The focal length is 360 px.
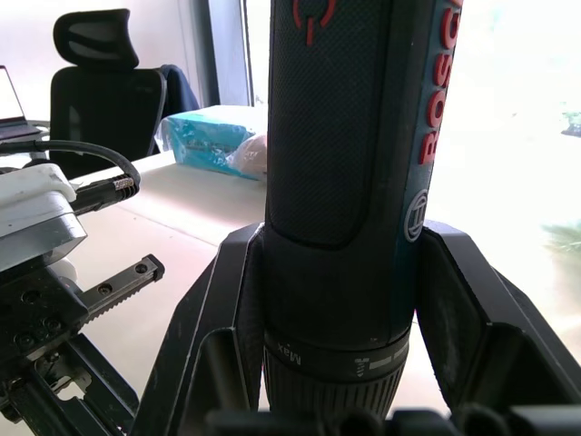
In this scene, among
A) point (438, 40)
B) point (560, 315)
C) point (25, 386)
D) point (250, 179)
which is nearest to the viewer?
point (438, 40)

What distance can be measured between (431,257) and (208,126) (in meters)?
0.560

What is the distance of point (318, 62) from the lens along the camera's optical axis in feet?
0.201

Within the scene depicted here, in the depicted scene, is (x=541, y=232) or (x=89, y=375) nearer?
(x=89, y=375)

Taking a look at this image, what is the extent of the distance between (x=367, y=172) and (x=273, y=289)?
3.5cm

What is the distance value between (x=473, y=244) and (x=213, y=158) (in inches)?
22.40

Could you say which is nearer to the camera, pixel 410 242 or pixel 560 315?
pixel 410 242

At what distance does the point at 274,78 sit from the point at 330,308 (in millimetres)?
48

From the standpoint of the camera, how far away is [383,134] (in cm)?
6.2

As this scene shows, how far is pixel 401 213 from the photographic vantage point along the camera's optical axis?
0.068 meters

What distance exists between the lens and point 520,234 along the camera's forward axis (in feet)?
1.250

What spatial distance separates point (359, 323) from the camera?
7.5 cm

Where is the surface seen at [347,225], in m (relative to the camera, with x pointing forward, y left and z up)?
(0.068, -0.011, -0.002)

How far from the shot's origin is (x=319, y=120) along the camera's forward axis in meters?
0.064

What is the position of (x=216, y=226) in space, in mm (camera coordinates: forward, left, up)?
(441, 90, -12)

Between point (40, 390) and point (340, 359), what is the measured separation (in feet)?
0.395

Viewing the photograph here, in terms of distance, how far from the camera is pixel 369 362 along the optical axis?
79mm

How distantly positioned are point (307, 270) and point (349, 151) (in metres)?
0.026

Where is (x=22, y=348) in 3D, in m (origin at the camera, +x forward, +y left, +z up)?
(0.129, 0.097, -0.048)

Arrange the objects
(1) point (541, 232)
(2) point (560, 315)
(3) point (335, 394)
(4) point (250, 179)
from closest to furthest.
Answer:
(3) point (335, 394) < (2) point (560, 315) < (1) point (541, 232) < (4) point (250, 179)

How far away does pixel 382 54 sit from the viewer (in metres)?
0.057

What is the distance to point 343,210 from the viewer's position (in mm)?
67

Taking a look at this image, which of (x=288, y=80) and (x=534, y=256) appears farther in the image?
(x=534, y=256)
